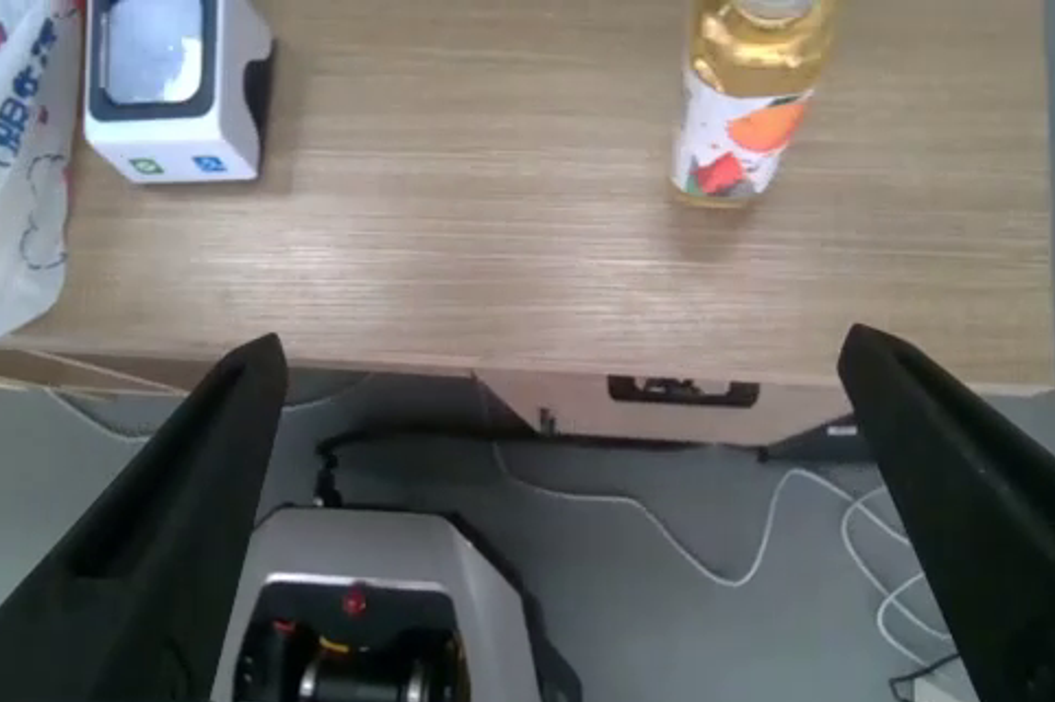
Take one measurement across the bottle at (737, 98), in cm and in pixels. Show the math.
Real size ≈ 5.5 cm
Endpoints: (686, 92), (807, 108)
Apparent size = √((807 - 686)² + (108 - 92)²) = 122 px
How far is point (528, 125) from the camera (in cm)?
45.8
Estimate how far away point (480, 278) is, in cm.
44.5
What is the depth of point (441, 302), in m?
0.446
